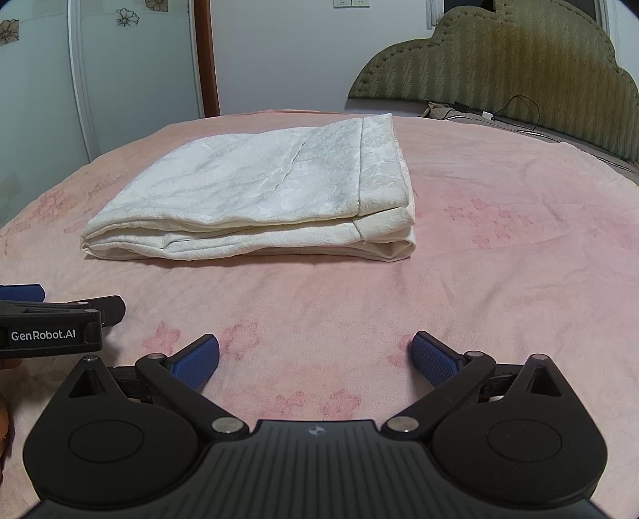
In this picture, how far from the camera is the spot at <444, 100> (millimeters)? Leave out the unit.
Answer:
1066
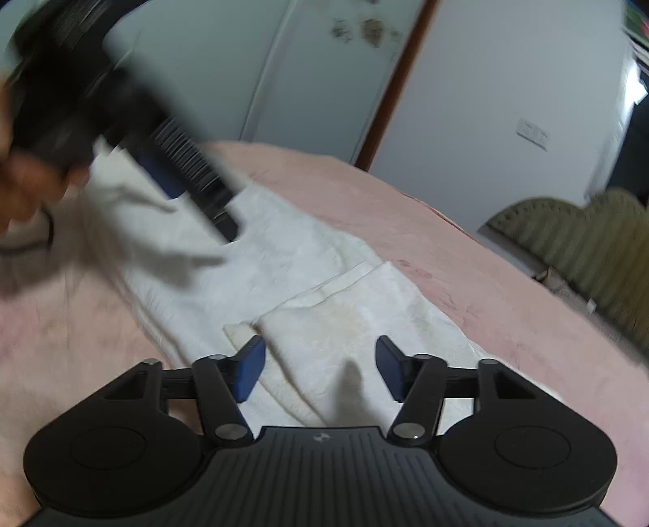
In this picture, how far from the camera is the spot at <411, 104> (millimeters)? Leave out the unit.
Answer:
1329
